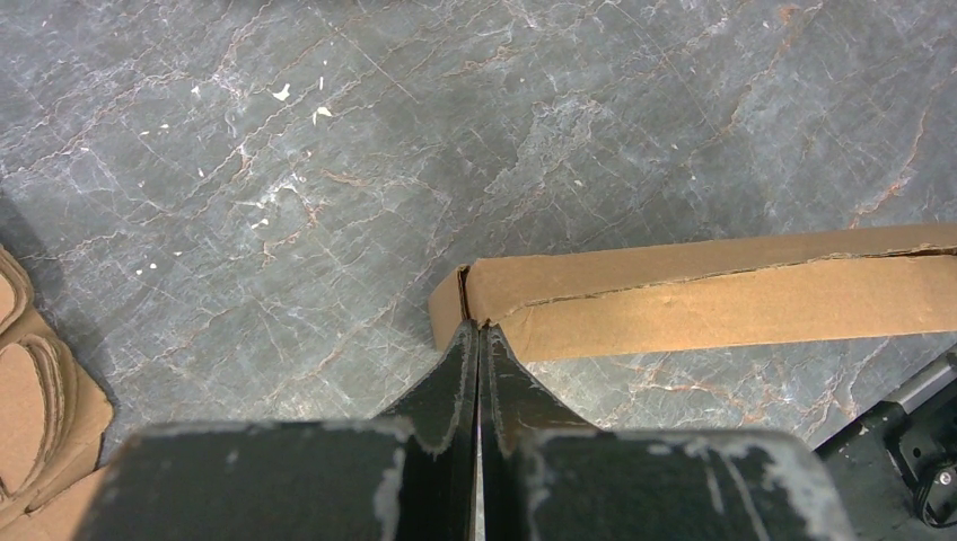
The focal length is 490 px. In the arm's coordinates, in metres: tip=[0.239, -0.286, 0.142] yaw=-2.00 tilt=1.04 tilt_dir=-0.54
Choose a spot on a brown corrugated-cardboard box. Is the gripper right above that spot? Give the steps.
Brown corrugated-cardboard box: at (855, 282)
Going straight down, the gripper lands at: (441, 338)
Error right in the picture ≈ 0.134 m
Error up in the picture ≈ 0.016 m
Picture right, in the arm's axes = (cos(yaw), sin(yaw)) = (cos(-2.00), sin(-2.00)) = (-0.416, -0.909)
Picture up, in the arm's axes = (-sin(yaw), cos(yaw)) = (0.909, -0.416)
Move = error right × picture right + error up × picture up = 0.134 × (-0.416, -0.909) + 0.016 × (0.909, -0.416) = (-0.041, -0.128) m
Goal = tip + move = (0.239, -0.286) + (-0.041, -0.128) = (0.198, -0.414) m
Distance to move = √((-0.041)² + (-0.128)²) = 0.134 m
Lined up (within 0.02 m)? 0.134 ≥ 0.02, so no
